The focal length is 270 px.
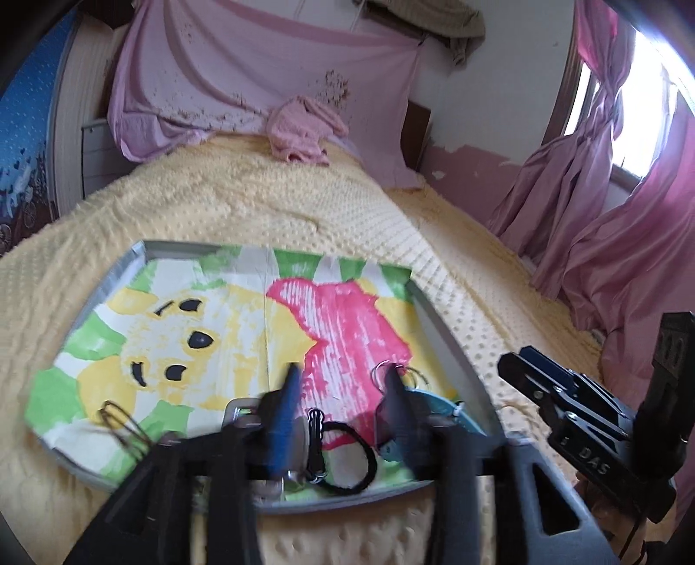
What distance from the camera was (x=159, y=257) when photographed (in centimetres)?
24.9

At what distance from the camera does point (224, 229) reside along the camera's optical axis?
0.361 m

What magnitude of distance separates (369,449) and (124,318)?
237 mm

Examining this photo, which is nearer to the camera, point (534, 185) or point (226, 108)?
point (534, 185)

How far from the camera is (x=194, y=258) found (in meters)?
0.265

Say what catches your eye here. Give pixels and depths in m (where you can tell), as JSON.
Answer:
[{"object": "metal tray", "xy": [439, 324], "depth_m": 0.298}, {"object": "brown hairpin", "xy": [124, 424]}, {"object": "black hair tie", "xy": [350, 459]}, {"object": "thin black clip", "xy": [316, 439], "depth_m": 0.167}, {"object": "light blue band", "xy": [441, 403]}]

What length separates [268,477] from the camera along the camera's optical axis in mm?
62

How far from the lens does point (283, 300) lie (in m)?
0.281

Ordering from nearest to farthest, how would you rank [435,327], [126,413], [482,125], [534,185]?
[126,413] → [435,327] → [534,185] → [482,125]

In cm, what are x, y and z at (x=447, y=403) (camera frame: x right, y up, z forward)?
(8.5, -8.2, 19.7)

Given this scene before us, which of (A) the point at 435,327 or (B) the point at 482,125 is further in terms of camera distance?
(B) the point at 482,125

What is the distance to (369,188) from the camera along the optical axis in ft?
2.643

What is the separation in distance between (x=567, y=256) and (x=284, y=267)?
86.6 centimetres

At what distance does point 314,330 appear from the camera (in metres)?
0.265

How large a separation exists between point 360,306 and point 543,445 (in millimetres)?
281

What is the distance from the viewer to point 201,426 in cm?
15.1

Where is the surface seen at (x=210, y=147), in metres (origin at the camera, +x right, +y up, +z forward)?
(-0.492, 0.575, 0.775)

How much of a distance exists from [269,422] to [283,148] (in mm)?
993
